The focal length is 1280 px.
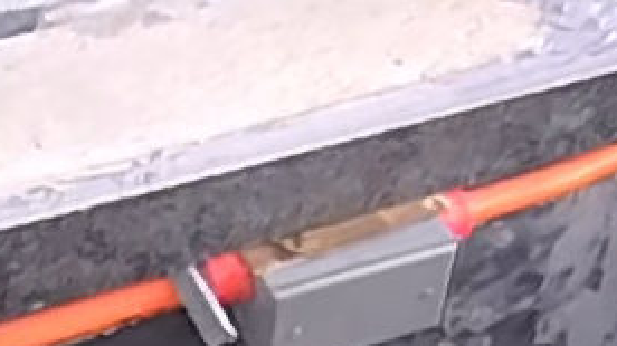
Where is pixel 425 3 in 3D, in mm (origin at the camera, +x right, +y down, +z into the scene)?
(76, -111, 829)

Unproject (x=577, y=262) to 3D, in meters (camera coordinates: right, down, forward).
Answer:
(0.192, 0.064, 0.919)

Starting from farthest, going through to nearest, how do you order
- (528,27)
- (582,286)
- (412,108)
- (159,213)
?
1. (582,286)
2. (528,27)
3. (412,108)
4. (159,213)

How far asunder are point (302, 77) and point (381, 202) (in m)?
0.09

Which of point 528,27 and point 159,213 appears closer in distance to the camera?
point 159,213

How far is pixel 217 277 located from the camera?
2.326 feet

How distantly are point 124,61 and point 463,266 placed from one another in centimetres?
27.6

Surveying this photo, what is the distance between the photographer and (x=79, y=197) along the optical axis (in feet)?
2.15

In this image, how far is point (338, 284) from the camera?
716 millimetres

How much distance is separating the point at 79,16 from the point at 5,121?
0.354 ft

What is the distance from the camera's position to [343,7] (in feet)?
2.68

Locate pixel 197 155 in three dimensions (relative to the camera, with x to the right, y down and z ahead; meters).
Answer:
(-0.061, -0.010, 0.698)

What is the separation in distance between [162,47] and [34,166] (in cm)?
12.9

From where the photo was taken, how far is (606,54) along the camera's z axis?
790 millimetres

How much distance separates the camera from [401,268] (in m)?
0.73

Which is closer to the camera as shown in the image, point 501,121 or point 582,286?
point 501,121

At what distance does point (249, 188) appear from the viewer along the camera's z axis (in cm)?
67.8

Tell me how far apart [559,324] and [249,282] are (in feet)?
1.16

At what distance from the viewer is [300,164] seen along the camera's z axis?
684 mm

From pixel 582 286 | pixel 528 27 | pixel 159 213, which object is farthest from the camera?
pixel 582 286

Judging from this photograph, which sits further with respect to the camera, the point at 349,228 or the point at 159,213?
the point at 349,228

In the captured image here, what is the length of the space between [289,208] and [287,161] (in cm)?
3.8

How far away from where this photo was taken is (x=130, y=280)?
2.264 ft
